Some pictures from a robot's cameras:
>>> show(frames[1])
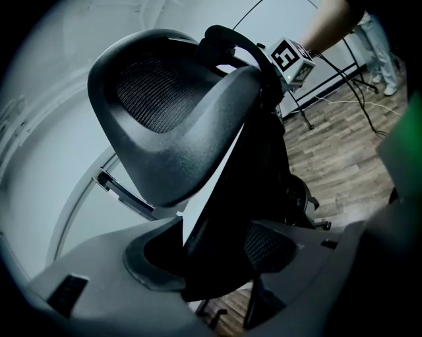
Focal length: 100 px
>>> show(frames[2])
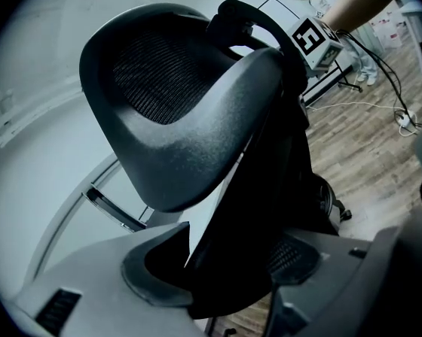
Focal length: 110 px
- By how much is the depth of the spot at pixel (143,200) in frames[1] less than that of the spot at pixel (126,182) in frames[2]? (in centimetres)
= 27.1
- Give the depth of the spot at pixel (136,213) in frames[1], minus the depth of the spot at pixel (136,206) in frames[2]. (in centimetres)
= -32.8
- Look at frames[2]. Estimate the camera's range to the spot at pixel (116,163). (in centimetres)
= 129.6
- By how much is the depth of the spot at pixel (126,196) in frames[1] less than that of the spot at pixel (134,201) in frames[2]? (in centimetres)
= 31.4
